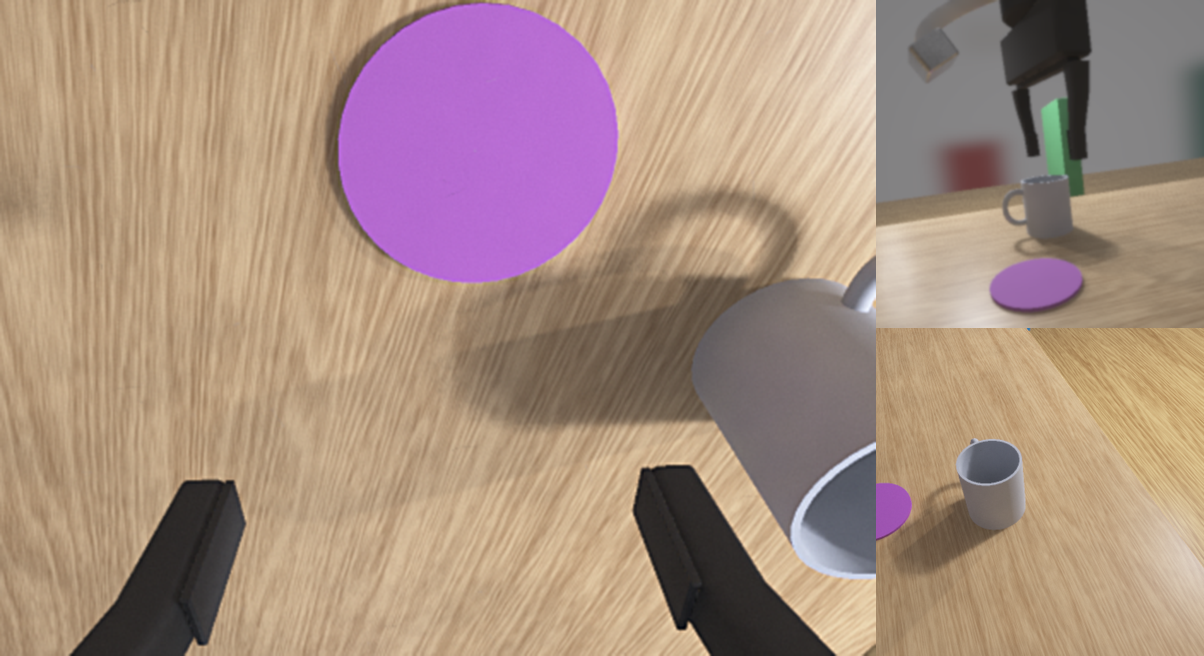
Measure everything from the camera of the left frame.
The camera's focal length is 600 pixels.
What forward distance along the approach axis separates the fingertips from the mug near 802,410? 2.9 in
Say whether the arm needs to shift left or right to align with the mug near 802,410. right
